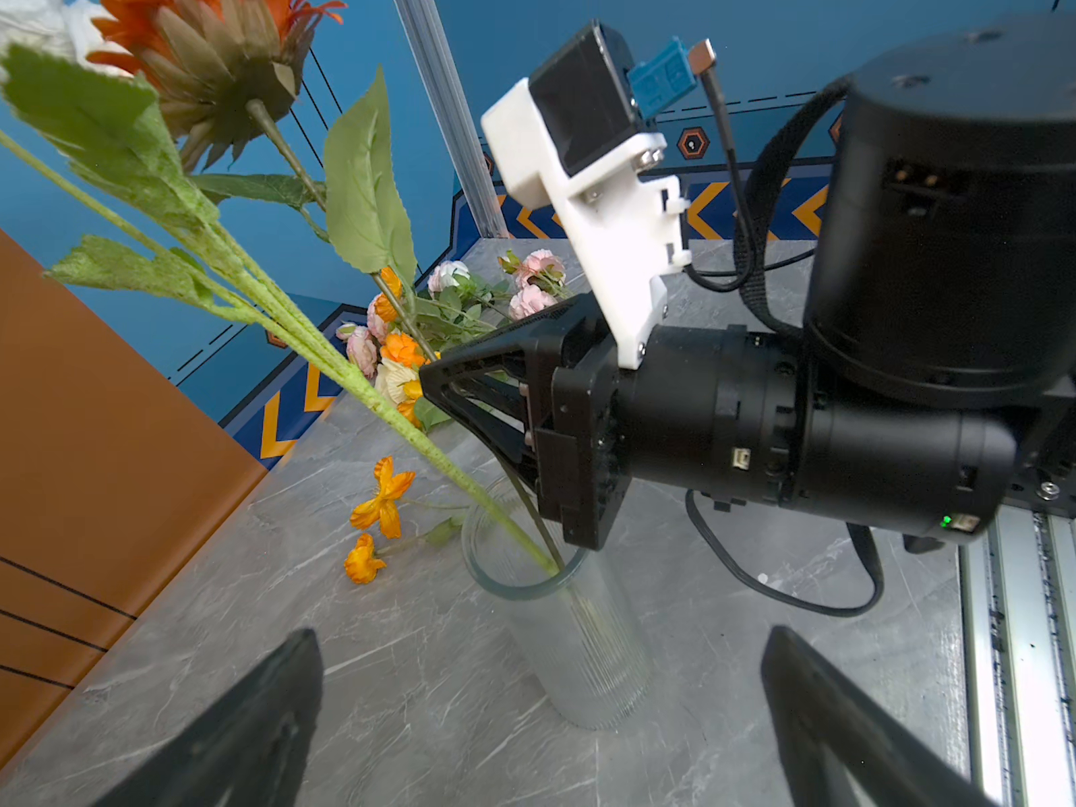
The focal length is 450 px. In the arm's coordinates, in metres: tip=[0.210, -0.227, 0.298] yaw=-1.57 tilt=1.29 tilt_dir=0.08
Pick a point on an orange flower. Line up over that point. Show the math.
Orange flower: at (377, 510)
Going straight down, the gripper lands: below the picture
Error right in the picture: about -0.229 m
Error up in the picture: about 0.222 m
Picture right, in the arm's axes = (cos(yaw), sin(yaw)) = (cos(-1.57), sin(-1.57)) = (0.001, -1.000)
Picture up, in the arm's axes = (-sin(yaw), cos(yaw)) = (1.000, 0.001)
Move = error right * picture right + error up * picture up = -0.229 * (0.001, -1.000) + 0.222 * (1.000, 0.001) = (0.222, 0.229) m
New position = tip + move = (0.210, -0.227) + (0.222, 0.229) = (0.432, 0.002) m
Length of the move = sqrt(0.222^2 + 0.229^2) = 0.319 m
Already lined up (within 0.02 m)? 0.319 >= 0.02, so no
